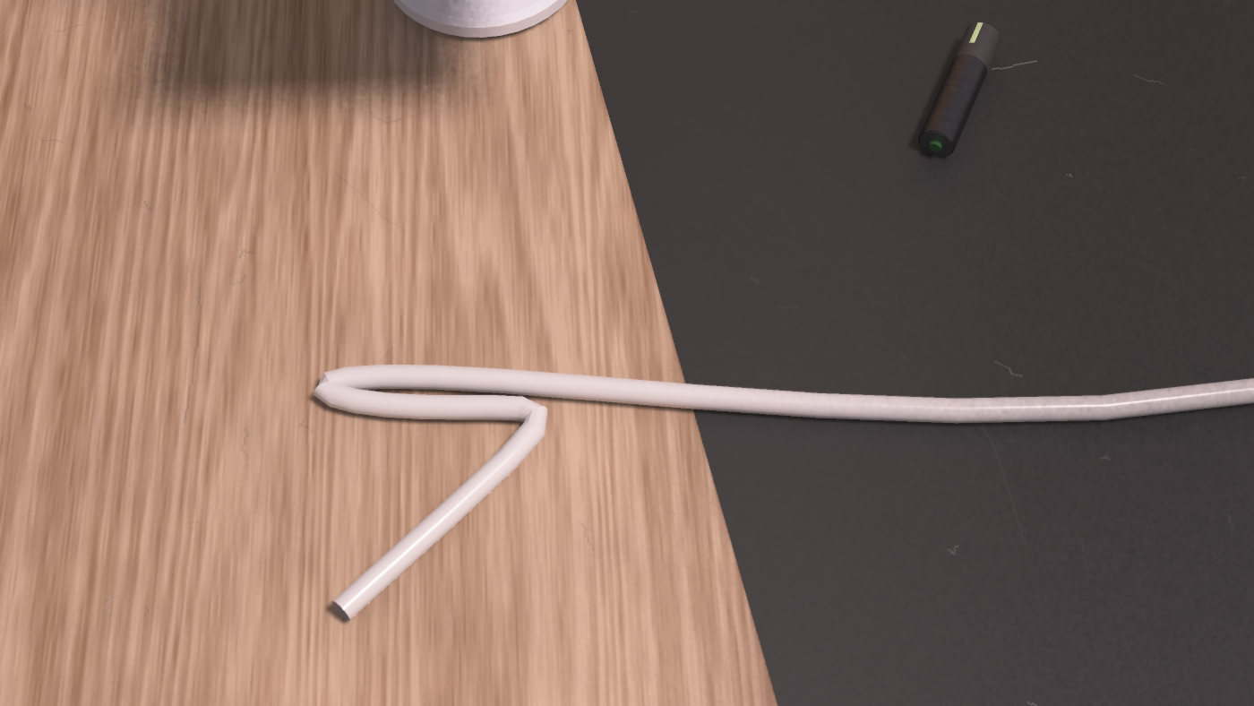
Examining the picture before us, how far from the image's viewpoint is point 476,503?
17.58 inches

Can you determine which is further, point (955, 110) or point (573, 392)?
point (955, 110)

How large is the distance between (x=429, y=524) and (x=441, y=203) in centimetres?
10.3

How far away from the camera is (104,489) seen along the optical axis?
17.89 inches

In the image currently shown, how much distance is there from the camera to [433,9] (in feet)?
1.741

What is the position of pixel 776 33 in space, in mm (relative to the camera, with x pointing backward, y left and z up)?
(-534, -44, 94)

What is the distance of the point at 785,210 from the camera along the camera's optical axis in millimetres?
499

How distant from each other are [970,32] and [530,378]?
0.167 metres

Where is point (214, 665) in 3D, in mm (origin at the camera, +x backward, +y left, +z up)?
(-428, 97, -73)

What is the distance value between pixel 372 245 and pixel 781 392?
120 millimetres

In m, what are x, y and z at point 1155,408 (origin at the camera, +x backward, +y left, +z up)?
(-0.457, -0.133, -0.014)

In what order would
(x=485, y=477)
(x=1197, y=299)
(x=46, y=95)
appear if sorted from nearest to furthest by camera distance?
1. (x=485, y=477)
2. (x=1197, y=299)
3. (x=46, y=95)

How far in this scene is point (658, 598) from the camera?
436mm

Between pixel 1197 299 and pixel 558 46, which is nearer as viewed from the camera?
pixel 1197 299

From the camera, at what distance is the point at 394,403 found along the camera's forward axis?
0.459m

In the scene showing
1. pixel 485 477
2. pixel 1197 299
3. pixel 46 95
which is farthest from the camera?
pixel 46 95

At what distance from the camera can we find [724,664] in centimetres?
42.7

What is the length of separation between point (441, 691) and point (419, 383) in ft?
0.270

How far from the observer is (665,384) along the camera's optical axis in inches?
18.16

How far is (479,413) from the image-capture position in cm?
45.9

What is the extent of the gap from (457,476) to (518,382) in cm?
2.9
